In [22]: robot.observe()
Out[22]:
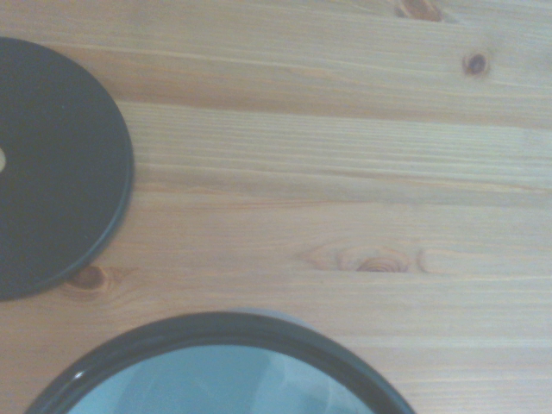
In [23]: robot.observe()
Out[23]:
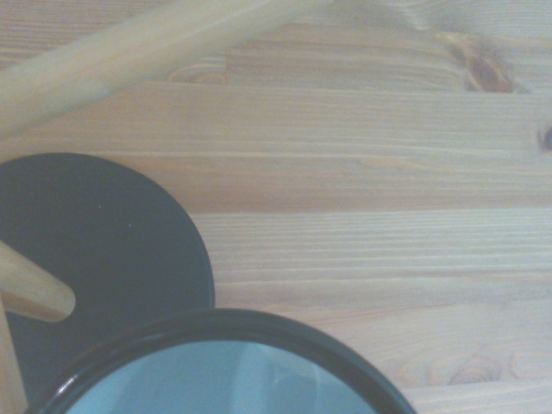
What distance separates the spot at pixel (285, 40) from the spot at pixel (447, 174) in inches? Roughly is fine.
About 5 inches apart.
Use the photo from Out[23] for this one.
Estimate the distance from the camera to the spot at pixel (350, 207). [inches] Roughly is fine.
13 inches.
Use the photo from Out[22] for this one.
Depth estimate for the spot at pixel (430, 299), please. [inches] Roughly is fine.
The depth is 13 inches.
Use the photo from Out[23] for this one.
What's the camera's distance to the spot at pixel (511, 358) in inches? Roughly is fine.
Approximately 13 inches.
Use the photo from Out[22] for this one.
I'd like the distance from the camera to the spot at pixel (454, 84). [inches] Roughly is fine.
Close to 15 inches.
